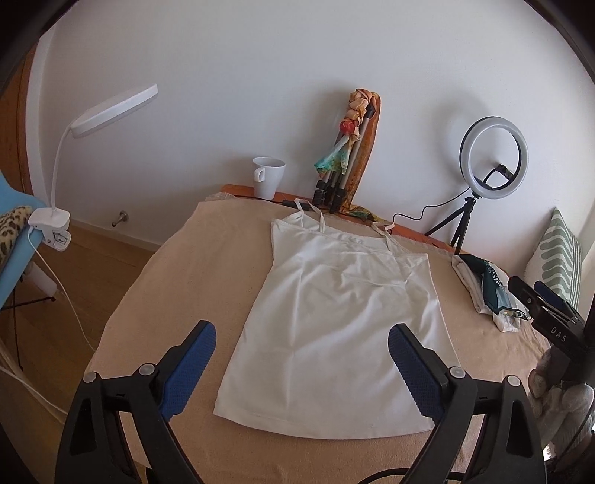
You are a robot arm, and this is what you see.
Q: Roughly how far is pixel (216, 366) from pixel (228, 335) in the actual scene? No need to be exact. Tell me briefly.
A: ~5 centimetres
Q: What depth does the camera see pixel (469, 166) at? No need to be exact. Tell me briefly.
A: That's 46 centimetres.
Q: I want to know how far pixel (489, 287) is from the camera. No need to be exact. Tell me briefly.
A: Estimated at 40 centimetres.
Q: Estimate how far from the lens pixel (459, 207) is. No need to be exact. Tell me briefly.
A: Estimated at 60 centimetres.
